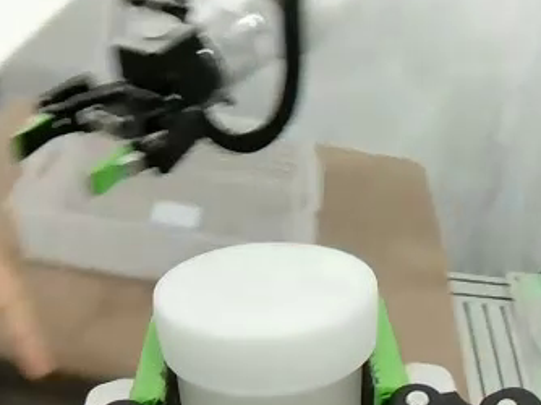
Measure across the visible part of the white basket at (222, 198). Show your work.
Physical size ≈ 29.7 cm
Edge pixels: (8, 206), (318, 209)
Size in the image = √((318 − 8)² + (209 − 206)²) = 310 px
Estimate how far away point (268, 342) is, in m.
0.099
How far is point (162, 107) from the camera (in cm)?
47.1
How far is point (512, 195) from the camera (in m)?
1.733
